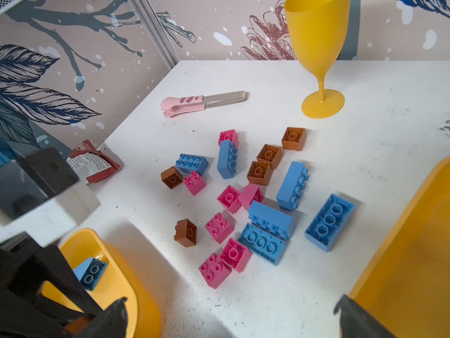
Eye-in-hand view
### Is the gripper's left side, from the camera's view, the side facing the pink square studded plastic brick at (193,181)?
yes

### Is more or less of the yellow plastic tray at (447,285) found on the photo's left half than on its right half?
less

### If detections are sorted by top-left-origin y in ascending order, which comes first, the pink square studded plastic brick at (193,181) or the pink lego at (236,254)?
the pink square studded plastic brick

